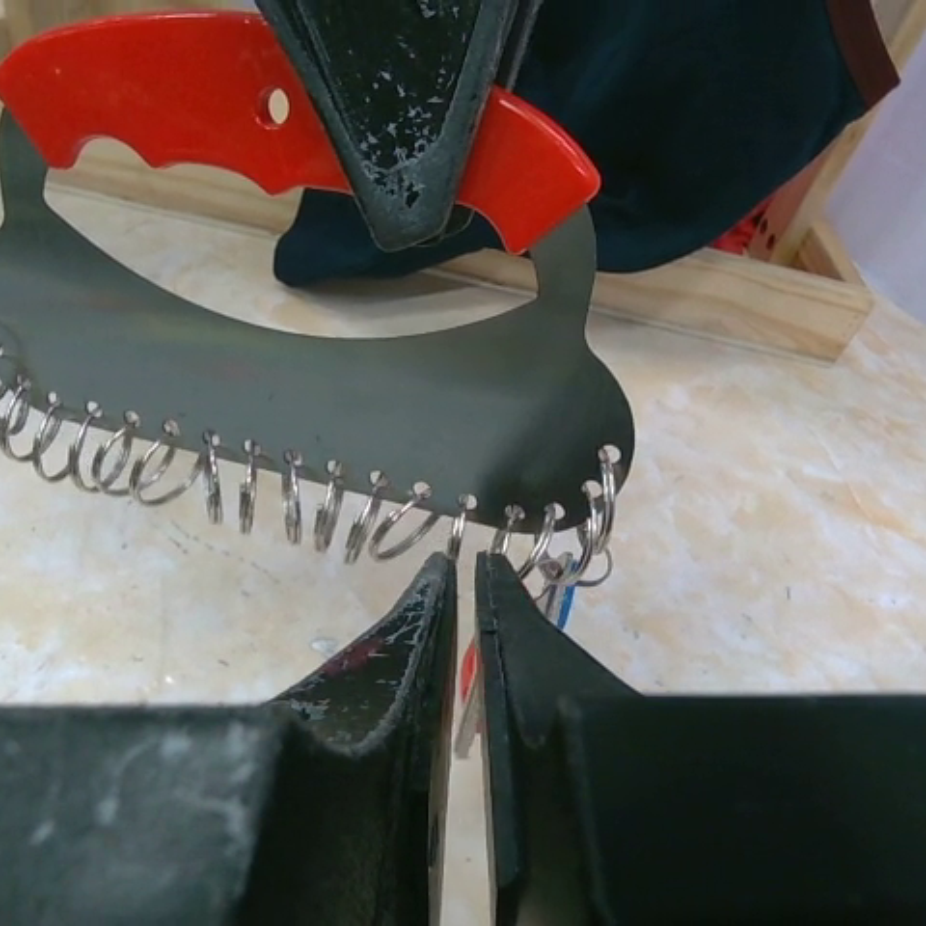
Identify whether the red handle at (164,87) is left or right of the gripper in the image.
left
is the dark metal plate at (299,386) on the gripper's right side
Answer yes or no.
no
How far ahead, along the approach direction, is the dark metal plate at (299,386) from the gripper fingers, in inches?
1.3 inches
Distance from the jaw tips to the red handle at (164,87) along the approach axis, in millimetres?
61 millimetres
